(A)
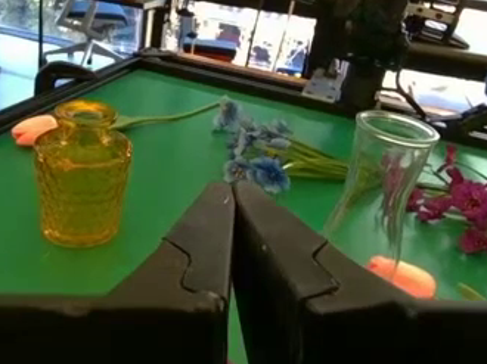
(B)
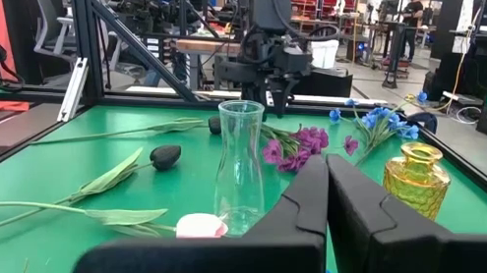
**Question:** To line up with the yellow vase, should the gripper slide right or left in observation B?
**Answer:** right

